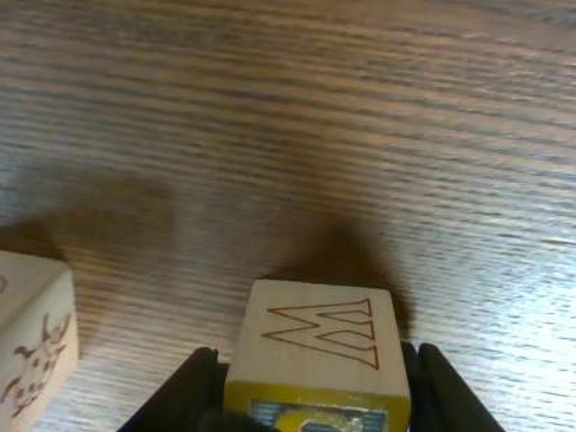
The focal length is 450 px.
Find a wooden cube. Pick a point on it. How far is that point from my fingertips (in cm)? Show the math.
Where the fingertips would meet: pixel (285, 373), depth ≈ 9.5 cm
Wooden cube: pixel (316, 378), depth ≈ 7.2 cm
Ahead = object depth − fingertip depth = 7.2 − 9.5 = -2.3 cm
Right of the fingertips ≈ 0.5 cm
Down from the fingertips ≈ -0.7 cm
Distance = √(ahead² + right² + down²) = √((-2.3)² + 0.5² + (-0.7)²) = 2.5 cm
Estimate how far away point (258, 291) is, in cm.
9.4
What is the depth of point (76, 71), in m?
0.085
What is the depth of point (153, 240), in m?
0.098
